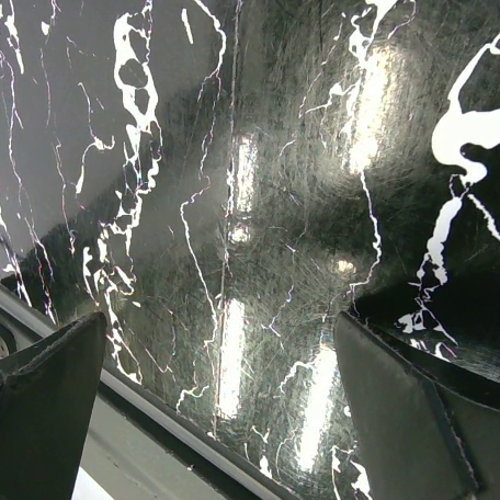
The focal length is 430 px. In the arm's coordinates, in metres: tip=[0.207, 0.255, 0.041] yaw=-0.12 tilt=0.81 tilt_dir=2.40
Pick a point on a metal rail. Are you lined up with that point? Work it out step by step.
Metal rail: at (144, 440)
Going straight down, the gripper lands at: (269, 291)
Gap right in the picture: about -0.099 m
Gap up in the picture: about -0.151 m
Picture right, in the arm's axes = (cos(yaw), sin(yaw)) = (cos(-0.12), sin(-0.12)) = (0.993, -0.120)
Picture up, in the arm's axes = (-sin(yaw), cos(yaw)) = (0.120, 0.993)
Move = gap right * picture right + gap up * picture up = -0.099 * (0.993, -0.120) + (-0.151) * (0.120, 0.993) = (-0.116, -0.138) m
New position = tip + move = (0.207, 0.255) + (-0.116, -0.138) = (0.091, 0.117) m
Distance to move = sqrt((-0.116)^2 + (-0.138)^2) = 0.180 m
Lined up (within 0.02 m)? 0.180 >= 0.02, so no
